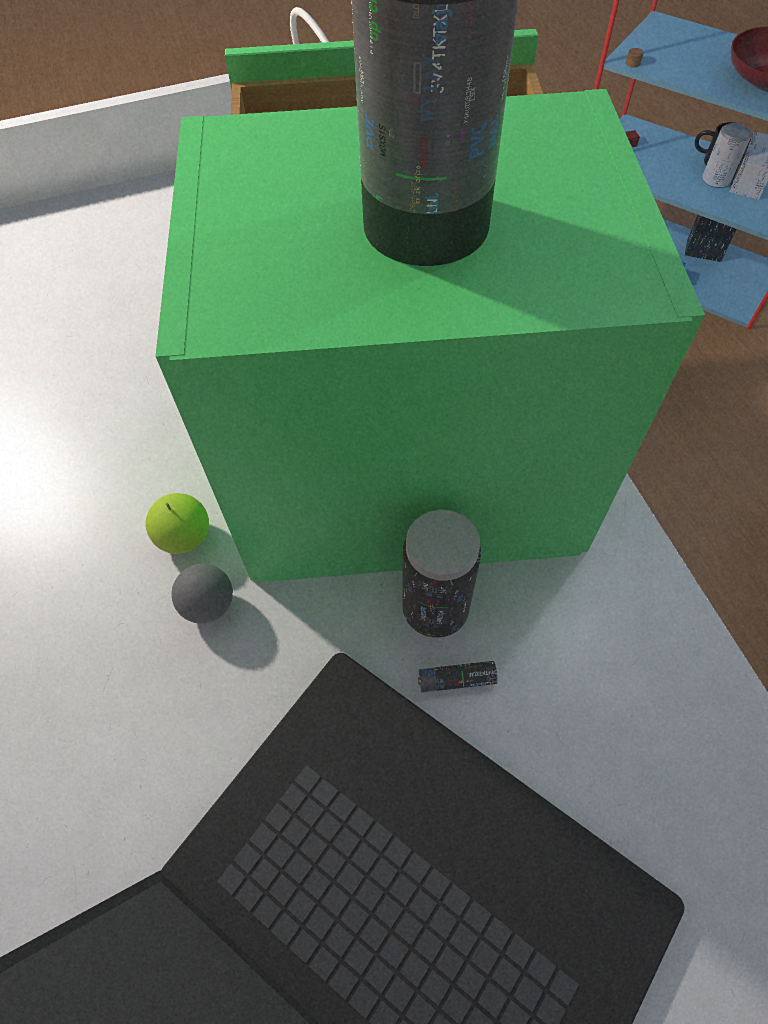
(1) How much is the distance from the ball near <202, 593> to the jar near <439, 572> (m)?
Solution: 0.229 metres
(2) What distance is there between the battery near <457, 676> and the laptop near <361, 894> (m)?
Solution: 0.192 metres
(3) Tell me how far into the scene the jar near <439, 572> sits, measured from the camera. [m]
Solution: 0.558 metres
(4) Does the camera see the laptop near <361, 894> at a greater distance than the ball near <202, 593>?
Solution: No
